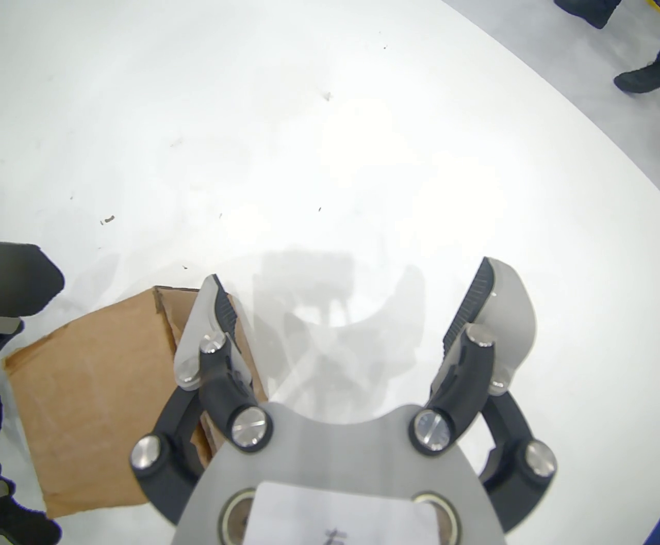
- As seen in the photo, which lies farther from the camera: the spot at <373, 411> or the spot at <435, 143>?
[A] the spot at <373, 411>
[B] the spot at <435, 143>
- B
- distance camera the spot at <366, 302>
[A] 11 inches
[B] 25 inches
[C] 7 inches
[D] 17 inches
- C
- Need depth of the spot at <531, 418> from the camera.
[A] 4 inches
[B] 7 inches
[C] 2 inches
[D] 1 inch
- B
- Need the closer of the spot at <231, 333> and the spot at <534, 154> to the camera.
[A] the spot at <534, 154>
[B] the spot at <231, 333>
- B
- Compute the depth of the spot at <262, 73> in camera coordinates.
[A] 9 inches
[B] 6 inches
- A
- dist the spot at <366, 302> to the spot at <231, 333>?
[A] 1 inch
[B] 4 inches
[C] 9 inches
[D] 2 inches
- B
